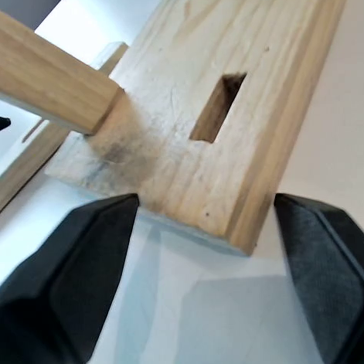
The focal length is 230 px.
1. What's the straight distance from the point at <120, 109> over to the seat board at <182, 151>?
6.4 cm
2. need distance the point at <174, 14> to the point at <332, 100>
12.3 cm
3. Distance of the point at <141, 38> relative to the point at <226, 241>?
16.3 cm
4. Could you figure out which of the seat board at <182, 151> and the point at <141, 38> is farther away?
The point at <141, 38>
